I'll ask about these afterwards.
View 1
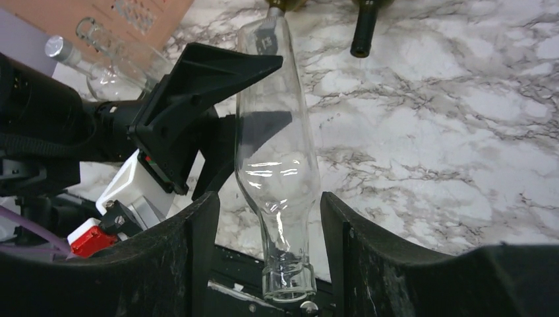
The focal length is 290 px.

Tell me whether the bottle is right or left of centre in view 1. Left.
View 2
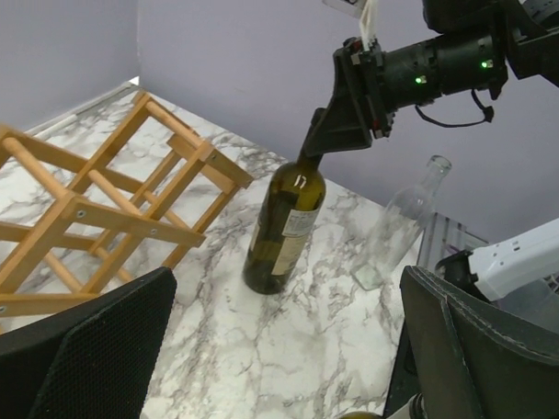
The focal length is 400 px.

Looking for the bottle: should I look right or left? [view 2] Right.
